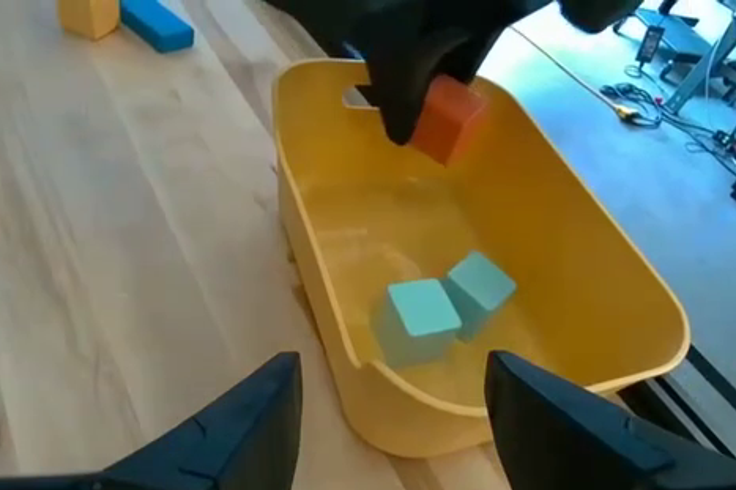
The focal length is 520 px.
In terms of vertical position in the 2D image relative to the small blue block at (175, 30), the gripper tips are further down.
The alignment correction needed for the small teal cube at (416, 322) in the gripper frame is 1.8cm to the right and 4.5cm down.
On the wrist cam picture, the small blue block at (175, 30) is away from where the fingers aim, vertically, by 10.0cm up.
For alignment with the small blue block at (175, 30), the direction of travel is left.
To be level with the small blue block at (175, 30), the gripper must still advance 32.6cm.
